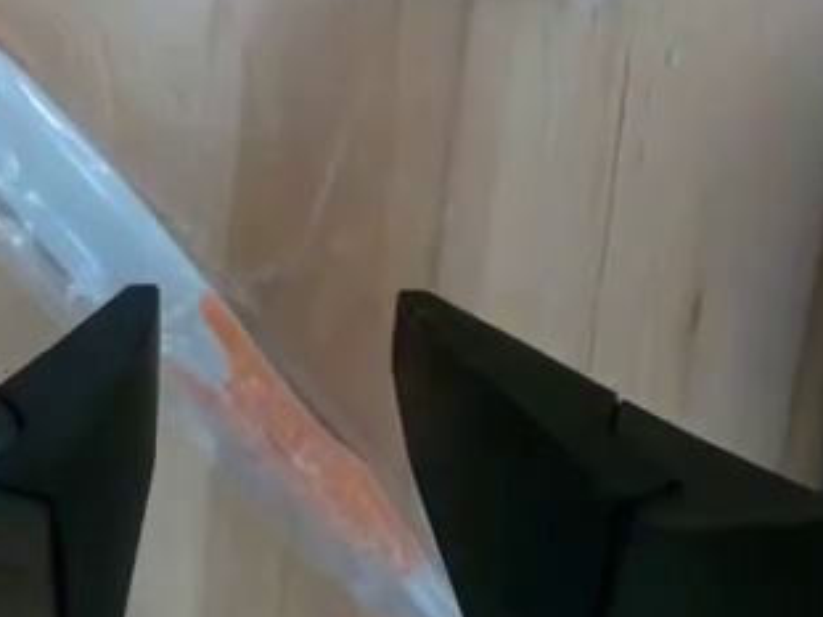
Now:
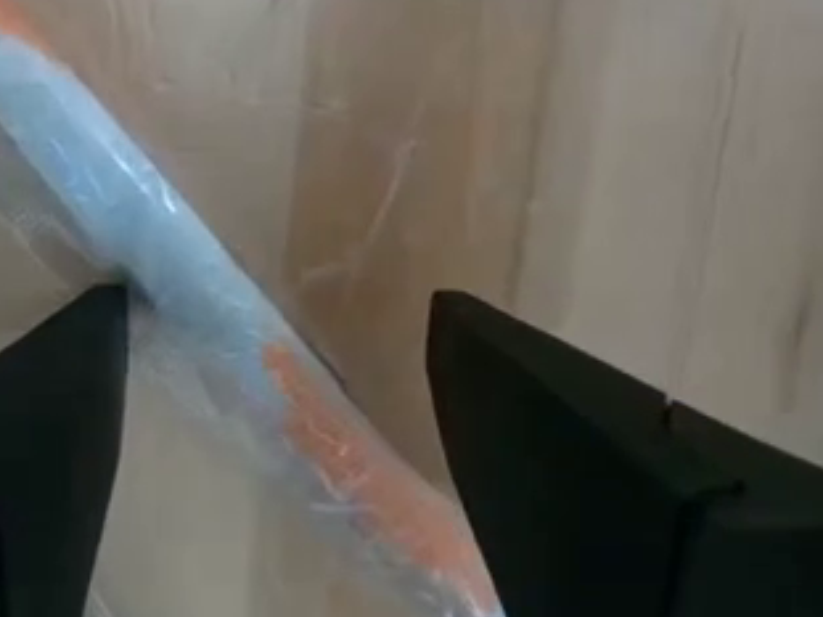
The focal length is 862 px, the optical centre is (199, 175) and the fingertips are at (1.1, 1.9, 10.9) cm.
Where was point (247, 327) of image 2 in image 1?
[203, 323]
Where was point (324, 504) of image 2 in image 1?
[271, 483]
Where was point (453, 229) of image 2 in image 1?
[378, 234]
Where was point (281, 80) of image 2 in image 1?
[222, 104]
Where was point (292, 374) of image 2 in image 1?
[241, 365]
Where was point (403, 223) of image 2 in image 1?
[333, 230]
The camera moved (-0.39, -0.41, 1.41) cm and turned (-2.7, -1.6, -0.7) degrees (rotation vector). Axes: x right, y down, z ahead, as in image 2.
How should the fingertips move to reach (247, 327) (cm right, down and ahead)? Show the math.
Same point in image 1: (203, 323)
Lens distortion: small
Without the rotation = (203, 323) rotated by (2.7, 1.6, 0.7) degrees = (225, 282)
Disparity in y = 282 - 327 = -45 px
Pixels from centre = 282 - 175 = 107 px
Depth = (focal length * move down - pixels from centre * move ahead) / disparity = (862 * (-0.41) - 107 * 1.41) / (-45) = (-353.42 - 150.87) / (-45) = -504.29 / (-45) = 11.2 cm
Right of the camera = (x - centre x) * depth / focal length = (247 - 199) * 11.2 / 862 = 0.6 cm
Down from the camera = (y - centre y) * depth / focal length = (327 - 175) * 11.2 / 862 = 2.0 cm
From the fingertips = (right, down, depth) - fingertips = (0.6, 2.0, 11.2) - (1.1, 1.9, 10.9) = (-0.5, 0.1, 0.3) cm
Between the fingers? yes
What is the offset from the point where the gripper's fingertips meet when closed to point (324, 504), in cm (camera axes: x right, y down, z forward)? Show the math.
Same point in image 1: (271, 483)
Lens distortion: small
Without the rotation = (271, 483) rotated by (2.7, 1.6, 0.7) degrees = (291, 440)
Disparity in y = 440 - 504 = -64 px
Pixels from centre = 440 - 175 = 265 px
Depth = (focal length * move down - pixels from centre * move ahead) / disparity = (862 * (-0.41) - 265 * 1.41) / (-64) = (-353.42 - 373.65) / (-64) = -727.07 / (-64) = 11.4 cm
Right of the camera = (x - centre x) * depth / focal length = (324 - 199) * 11.4 / 862 = 1.7 cm
Down from the camera = (y - centre y) * depth / focal length = (504 - 175) * 11.4 / 862 = 4.4 cm
From the fingertips = (right, down, depth) - fingertips = (1.7, 4.4, 11.4) - (1.1, 1.9, 10.9) = (0.6, 2.5, 0.5) cm
Between the fingers? no
